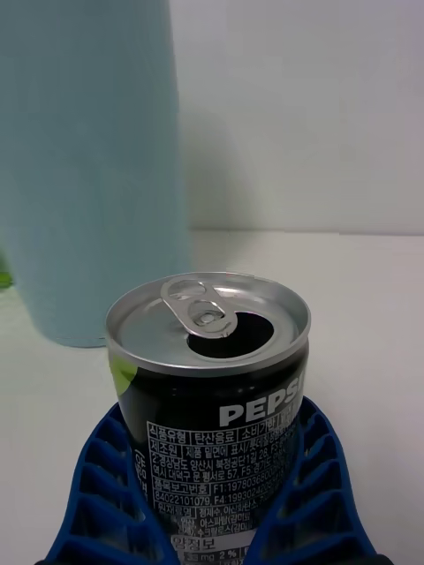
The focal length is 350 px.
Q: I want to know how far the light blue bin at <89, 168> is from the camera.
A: The camera is 196 millimeters from the light blue bin at <89, 168>.
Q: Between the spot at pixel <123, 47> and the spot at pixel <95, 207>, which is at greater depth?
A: The spot at pixel <95, 207> sits farther back.
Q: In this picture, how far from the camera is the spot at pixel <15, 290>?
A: Around 347 millimeters.
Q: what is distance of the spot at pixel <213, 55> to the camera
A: The depth is 329 millimeters.
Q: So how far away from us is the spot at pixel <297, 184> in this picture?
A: Somewhere near 380 millimeters.
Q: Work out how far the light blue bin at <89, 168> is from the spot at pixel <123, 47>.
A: Around 64 millimeters, point to point.
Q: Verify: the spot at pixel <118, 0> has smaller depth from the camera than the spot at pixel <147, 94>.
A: Yes.
